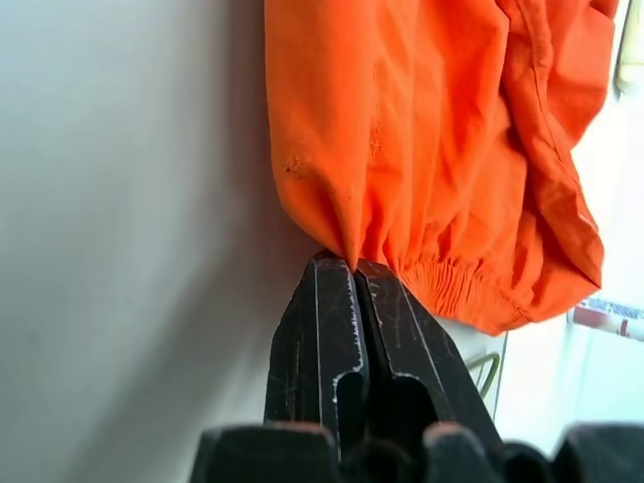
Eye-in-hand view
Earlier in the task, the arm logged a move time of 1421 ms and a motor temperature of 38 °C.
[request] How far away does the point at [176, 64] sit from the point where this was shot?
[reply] I'd estimate 84 mm.
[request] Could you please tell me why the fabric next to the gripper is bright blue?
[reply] The fabric next to the gripper is actually orange, not blue.
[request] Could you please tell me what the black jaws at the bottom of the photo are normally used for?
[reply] They are normally used for gripping and holding objects.
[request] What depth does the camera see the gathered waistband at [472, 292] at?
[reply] Around 168 mm.
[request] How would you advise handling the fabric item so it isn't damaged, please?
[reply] Grip gently and avoid snagging it.
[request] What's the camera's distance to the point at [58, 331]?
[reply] 76 mm, roughly.
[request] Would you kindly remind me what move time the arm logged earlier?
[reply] 1421 ms
